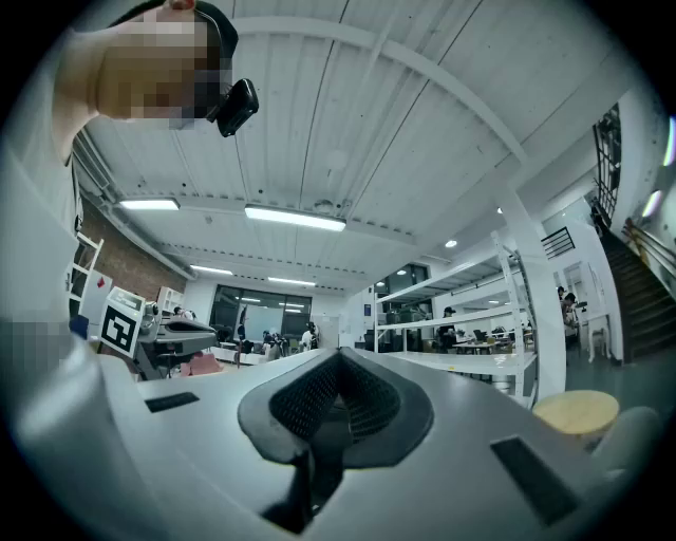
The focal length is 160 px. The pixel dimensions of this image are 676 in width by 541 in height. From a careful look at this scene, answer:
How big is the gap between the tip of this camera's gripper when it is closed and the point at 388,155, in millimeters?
1788

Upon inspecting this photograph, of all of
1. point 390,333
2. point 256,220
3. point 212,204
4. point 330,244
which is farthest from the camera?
point 390,333

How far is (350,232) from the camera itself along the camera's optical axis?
229.8 centimetres

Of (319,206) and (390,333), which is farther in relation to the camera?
(390,333)

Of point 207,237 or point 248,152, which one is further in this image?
point 207,237

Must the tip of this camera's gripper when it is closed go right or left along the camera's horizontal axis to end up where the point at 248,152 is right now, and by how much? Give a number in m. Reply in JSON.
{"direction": "left", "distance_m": 0.916}

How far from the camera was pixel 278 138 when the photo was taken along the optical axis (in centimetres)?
120.0

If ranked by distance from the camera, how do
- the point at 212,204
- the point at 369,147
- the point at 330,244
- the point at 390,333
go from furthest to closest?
the point at 390,333
the point at 330,244
the point at 212,204
the point at 369,147

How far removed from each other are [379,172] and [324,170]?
59.3 centimetres

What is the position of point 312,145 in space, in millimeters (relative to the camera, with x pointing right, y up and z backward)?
(-252, 1191, -1281)

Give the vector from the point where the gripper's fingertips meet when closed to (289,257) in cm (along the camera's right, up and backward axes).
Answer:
(-111.8, 36.2, -348.4)

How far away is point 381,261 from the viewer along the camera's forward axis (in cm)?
364.4

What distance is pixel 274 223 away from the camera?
2448 mm

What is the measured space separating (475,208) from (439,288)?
1096 mm

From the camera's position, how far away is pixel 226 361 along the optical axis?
4162mm

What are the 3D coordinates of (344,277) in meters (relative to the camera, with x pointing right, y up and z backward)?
(0.162, -0.178, -4.237)

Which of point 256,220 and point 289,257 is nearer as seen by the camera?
point 256,220

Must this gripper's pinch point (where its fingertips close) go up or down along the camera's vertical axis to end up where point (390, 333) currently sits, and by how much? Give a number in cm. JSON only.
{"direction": "down", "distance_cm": 240.3}

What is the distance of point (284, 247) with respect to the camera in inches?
125.91

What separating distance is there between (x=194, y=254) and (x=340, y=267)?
380.2cm

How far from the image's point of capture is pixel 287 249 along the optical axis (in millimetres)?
3272

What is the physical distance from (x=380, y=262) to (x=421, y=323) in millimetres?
2262

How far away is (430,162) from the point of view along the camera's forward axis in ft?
4.40

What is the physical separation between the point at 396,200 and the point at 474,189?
1.01 meters

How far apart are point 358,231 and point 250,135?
1.75 m

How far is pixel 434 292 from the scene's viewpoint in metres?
1.98

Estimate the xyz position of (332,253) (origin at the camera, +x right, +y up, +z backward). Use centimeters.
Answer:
(-13.8, 37.0, -333.5)
